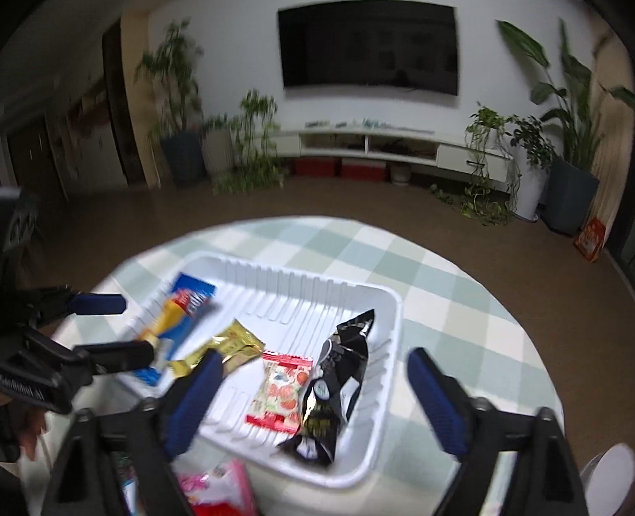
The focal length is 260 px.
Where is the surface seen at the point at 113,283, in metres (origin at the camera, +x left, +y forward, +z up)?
(0.347, 0.338, -0.035)

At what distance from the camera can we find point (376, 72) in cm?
151.6

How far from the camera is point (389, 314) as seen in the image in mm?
237

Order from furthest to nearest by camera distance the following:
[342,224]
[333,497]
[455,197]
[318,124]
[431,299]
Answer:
1. [318,124]
2. [455,197]
3. [342,224]
4. [431,299]
5. [333,497]

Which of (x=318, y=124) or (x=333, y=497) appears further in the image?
(x=318, y=124)

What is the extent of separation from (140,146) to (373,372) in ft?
10.338

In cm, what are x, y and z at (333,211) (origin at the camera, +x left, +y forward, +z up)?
(-9.7, 151.6, 27.8)

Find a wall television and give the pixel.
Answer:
(369,51)

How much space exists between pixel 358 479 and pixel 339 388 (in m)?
0.072

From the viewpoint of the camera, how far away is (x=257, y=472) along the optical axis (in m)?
0.140

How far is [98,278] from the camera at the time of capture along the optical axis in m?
1.197

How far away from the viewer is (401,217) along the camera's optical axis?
1.428m

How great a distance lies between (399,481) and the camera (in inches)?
5.07

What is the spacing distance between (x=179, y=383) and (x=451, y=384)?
0.098 m

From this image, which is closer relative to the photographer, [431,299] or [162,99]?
[431,299]

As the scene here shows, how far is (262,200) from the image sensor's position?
1706 millimetres

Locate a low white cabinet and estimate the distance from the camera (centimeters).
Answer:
(398,144), 175.4 centimeters

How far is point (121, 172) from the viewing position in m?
2.506

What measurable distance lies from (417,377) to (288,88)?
2244mm
